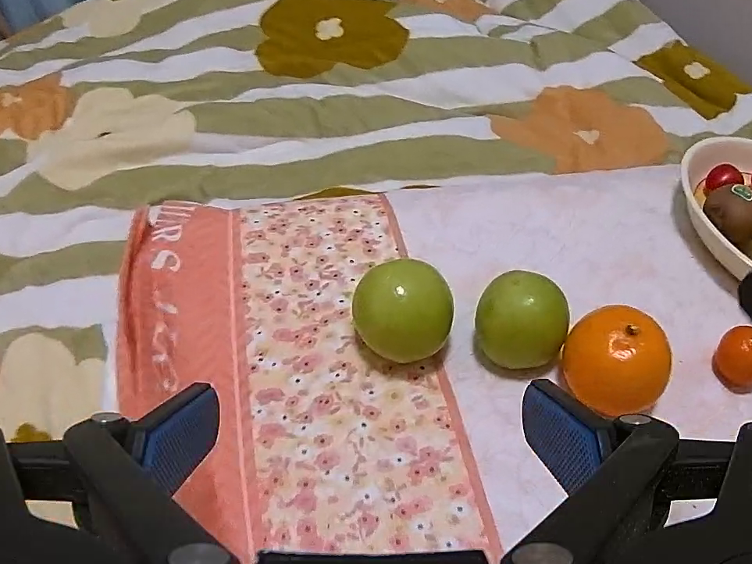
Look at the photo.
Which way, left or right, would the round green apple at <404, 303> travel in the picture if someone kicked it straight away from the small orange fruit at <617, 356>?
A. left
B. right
A
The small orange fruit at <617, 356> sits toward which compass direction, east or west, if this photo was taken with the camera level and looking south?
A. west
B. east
A
